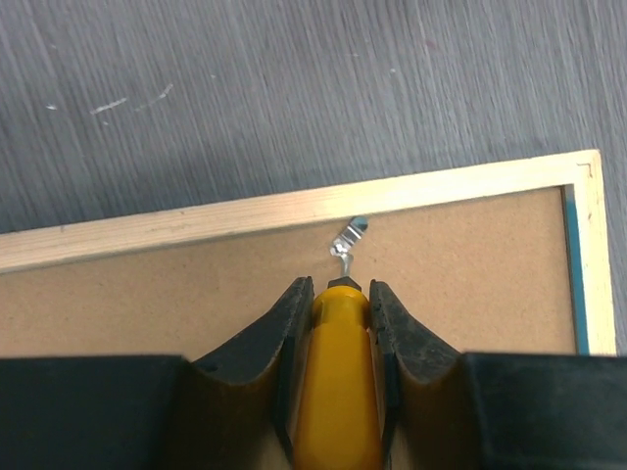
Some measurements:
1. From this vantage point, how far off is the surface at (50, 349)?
0.198 metres
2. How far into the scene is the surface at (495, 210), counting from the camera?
0.198 metres
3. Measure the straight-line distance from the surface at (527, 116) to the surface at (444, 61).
0.050 metres
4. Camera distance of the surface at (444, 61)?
0.201 metres
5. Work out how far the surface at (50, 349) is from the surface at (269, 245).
0.109 metres
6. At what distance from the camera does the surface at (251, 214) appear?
0.185 metres
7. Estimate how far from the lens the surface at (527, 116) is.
0.204 metres
